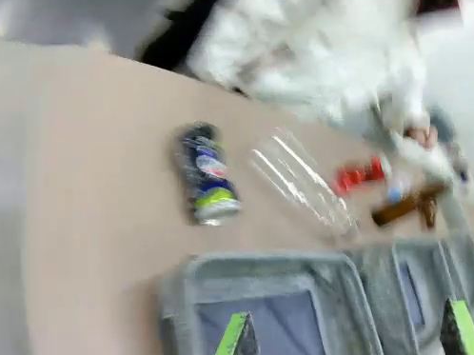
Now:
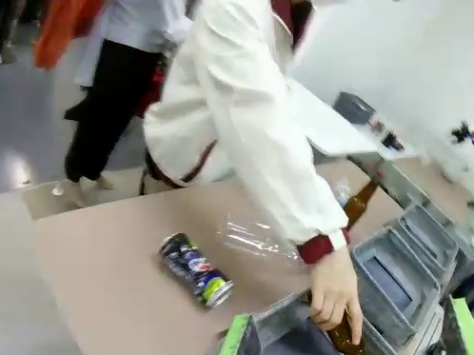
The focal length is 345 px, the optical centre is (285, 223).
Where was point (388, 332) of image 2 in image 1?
[389, 349]
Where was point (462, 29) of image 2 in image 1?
out of view
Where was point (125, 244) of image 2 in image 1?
[140, 110]
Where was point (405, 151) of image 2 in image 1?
[470, 186]
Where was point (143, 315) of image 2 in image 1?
[116, 191]
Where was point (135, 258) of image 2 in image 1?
[144, 129]
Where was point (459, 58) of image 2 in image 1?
out of view
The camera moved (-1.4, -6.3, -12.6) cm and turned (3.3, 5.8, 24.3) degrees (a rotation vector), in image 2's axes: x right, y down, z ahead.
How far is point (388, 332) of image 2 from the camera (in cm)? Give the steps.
Match in image 1: (389, 349)
Lens distortion: too large to triangulate
Estimated depth ≈ 64.0 cm
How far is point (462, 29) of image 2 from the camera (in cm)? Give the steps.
Match in image 1: out of view, so can't triangulate
Estimated depth ≈ 223.6 cm
